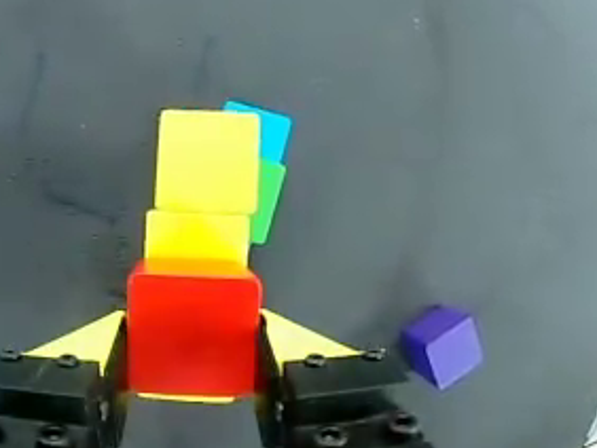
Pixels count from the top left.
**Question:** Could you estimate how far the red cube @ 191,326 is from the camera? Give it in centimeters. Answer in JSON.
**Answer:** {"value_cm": 10.6}

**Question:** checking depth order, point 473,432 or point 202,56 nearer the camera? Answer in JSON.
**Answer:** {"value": "point 202,56"}

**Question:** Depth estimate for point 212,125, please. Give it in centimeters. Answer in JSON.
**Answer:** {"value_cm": 13.0}

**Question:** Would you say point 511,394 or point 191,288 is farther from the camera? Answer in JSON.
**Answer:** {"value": "point 511,394"}

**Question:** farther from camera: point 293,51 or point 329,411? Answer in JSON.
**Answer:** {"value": "point 293,51"}

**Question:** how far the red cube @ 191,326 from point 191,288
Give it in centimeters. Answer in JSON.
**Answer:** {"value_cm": 1.0}

